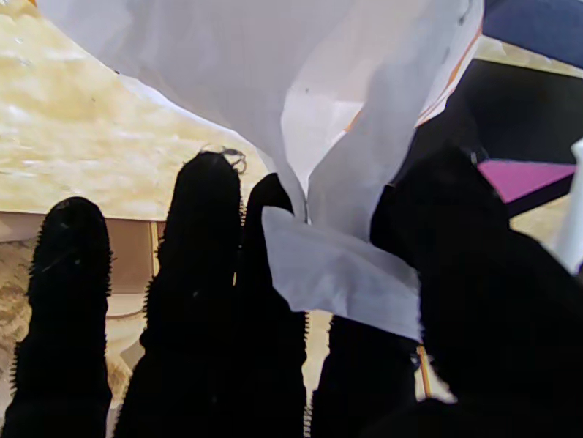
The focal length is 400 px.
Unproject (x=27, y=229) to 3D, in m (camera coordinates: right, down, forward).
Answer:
(-0.272, 0.011, 0.391)

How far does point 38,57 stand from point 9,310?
0.248m

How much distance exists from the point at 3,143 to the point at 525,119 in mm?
366

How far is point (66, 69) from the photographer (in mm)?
229

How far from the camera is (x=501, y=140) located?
0.240 meters

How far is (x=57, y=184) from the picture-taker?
1.198ft

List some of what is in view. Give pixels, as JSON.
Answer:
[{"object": "bag", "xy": [263, 42]}]

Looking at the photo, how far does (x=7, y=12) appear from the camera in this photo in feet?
0.608

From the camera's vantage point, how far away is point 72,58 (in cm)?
22.0

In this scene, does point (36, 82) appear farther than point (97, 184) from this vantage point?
No

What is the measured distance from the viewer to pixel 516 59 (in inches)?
10.11

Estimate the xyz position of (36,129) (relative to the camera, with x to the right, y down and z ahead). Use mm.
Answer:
(-189, -67, 281)

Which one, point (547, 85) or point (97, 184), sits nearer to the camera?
point (547, 85)

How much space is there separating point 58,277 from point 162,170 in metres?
0.296

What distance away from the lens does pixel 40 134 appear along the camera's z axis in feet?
0.943

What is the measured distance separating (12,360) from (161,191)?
203 mm

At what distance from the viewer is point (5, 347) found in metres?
0.331

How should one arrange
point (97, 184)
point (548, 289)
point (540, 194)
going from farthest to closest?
point (97, 184)
point (540, 194)
point (548, 289)
